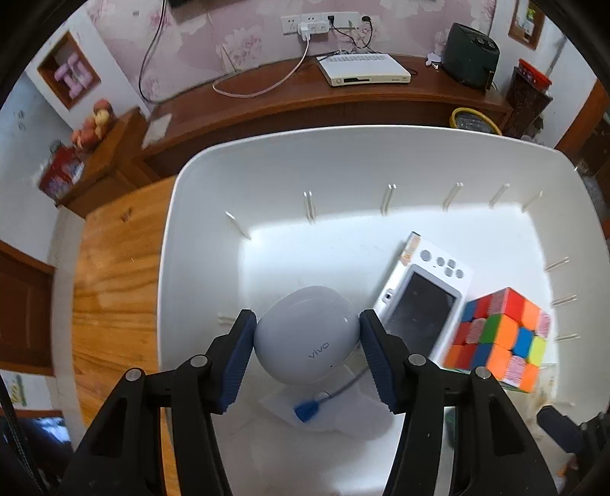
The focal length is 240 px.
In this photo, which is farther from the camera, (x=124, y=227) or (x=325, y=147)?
(x=124, y=227)

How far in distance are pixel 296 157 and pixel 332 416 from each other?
0.152 metres

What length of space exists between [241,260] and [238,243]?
1.3 cm

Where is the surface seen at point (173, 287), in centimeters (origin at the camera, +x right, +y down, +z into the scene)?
(-5.9, 1.4, 9.2)

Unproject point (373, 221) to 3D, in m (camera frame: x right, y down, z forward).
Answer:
(0.052, -0.027, 0.175)

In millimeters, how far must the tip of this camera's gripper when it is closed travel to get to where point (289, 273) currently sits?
45

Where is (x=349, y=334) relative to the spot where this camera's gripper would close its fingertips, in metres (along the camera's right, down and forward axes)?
(0.020, 0.002, -0.026)

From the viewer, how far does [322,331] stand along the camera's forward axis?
0.103 metres

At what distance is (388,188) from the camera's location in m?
0.151

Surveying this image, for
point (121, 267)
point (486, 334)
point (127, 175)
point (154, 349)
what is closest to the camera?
point (486, 334)

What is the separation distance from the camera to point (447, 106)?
0.667m

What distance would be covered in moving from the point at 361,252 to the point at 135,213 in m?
0.240

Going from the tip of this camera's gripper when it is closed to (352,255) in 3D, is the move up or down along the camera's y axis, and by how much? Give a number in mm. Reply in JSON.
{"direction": "up", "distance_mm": 35}

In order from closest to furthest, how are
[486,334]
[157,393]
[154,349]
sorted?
1. [157,393]
2. [486,334]
3. [154,349]

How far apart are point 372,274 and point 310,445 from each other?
0.133m

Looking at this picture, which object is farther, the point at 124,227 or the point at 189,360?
the point at 124,227

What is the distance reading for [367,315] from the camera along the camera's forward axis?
0.107 meters

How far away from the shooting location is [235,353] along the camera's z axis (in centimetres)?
8.5

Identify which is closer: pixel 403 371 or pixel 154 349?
pixel 403 371

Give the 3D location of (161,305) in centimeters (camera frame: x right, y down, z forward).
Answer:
(-6.0, 2.1, 8.2)

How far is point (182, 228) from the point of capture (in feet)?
0.342

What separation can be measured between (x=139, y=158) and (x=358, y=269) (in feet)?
3.248

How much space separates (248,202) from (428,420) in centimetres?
15.2

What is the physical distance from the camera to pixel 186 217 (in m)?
0.107

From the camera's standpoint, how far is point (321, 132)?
0.106m

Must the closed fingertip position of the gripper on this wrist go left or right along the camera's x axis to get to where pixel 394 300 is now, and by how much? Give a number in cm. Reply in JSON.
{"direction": "right", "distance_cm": 5.3}

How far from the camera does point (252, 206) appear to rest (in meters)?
0.157
